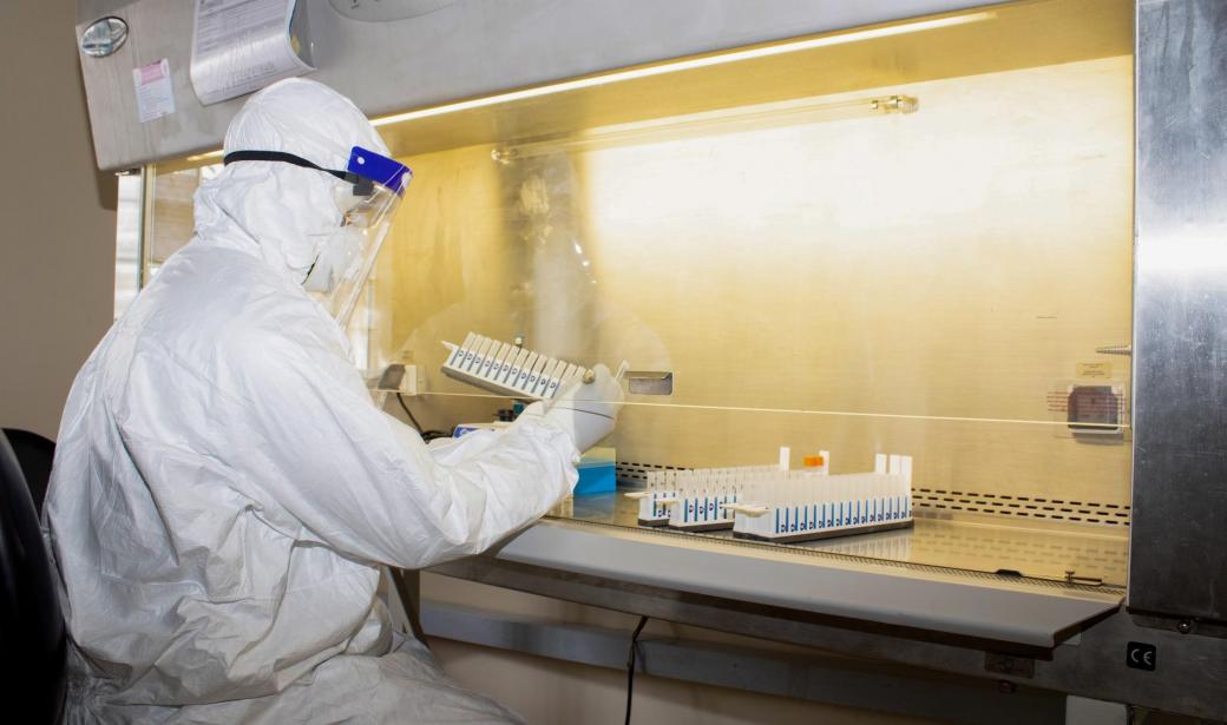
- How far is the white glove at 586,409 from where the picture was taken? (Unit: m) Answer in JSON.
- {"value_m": 1.63}
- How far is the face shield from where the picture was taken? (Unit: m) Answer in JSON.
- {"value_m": 1.54}
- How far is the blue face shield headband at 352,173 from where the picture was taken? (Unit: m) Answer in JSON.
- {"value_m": 1.46}
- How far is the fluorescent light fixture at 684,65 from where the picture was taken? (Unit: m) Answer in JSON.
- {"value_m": 1.57}
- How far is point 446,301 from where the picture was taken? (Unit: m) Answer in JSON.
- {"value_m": 2.10}
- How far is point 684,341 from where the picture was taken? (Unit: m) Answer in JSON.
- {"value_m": 1.88}
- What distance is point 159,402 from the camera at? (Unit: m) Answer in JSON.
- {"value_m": 1.27}
